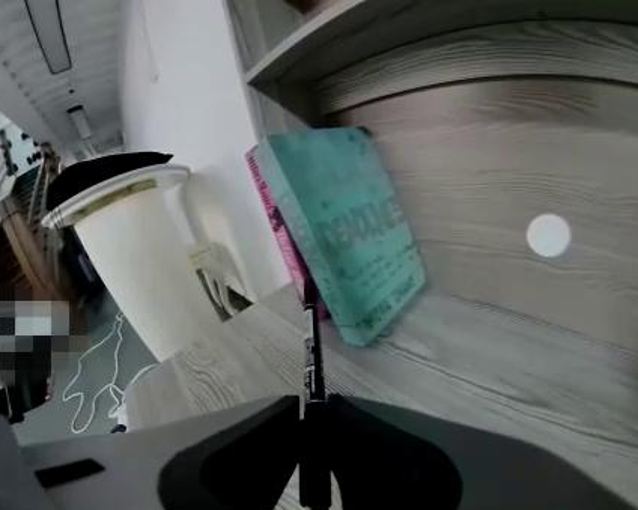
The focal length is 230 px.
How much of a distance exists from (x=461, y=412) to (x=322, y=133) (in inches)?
12.85

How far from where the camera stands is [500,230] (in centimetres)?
23.5

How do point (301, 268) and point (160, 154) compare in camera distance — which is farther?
point (160, 154)

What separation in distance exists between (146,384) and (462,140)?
525 mm

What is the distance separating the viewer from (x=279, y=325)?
325 millimetres

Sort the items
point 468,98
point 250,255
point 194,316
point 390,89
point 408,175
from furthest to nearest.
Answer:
point 250,255, point 194,316, point 408,175, point 390,89, point 468,98

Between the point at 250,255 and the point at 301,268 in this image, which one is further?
the point at 250,255

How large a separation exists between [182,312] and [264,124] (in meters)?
0.605

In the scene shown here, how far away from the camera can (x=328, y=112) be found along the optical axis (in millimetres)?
331

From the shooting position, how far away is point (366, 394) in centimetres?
19.6

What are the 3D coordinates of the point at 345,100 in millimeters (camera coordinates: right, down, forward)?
(38, -224, 302)

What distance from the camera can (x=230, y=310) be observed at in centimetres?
113.8

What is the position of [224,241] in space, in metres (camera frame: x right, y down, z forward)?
(-0.433, -0.069, 1.011)

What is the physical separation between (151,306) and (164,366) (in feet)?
1.247

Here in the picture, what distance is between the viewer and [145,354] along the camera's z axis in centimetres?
97.1

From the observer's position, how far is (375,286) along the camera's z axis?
26.6 cm

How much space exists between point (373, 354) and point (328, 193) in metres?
0.189

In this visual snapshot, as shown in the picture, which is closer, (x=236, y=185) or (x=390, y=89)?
(x=390, y=89)

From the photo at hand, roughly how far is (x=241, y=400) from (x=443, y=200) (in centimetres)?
34.7

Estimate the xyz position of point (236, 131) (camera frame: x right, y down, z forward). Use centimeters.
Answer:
(-21.4, -33.4, 56.2)

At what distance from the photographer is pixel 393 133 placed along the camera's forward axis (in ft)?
0.937

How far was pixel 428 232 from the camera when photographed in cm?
31.0

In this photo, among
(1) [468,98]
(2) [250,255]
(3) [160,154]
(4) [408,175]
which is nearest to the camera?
(1) [468,98]
